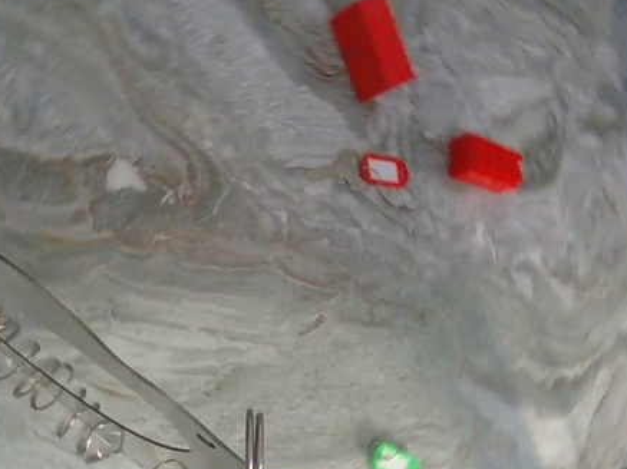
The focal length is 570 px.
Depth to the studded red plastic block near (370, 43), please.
around 36.7 centimetres
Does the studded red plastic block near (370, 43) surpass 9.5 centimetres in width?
nope
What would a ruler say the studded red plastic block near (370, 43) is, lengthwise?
around 5.8 centimetres
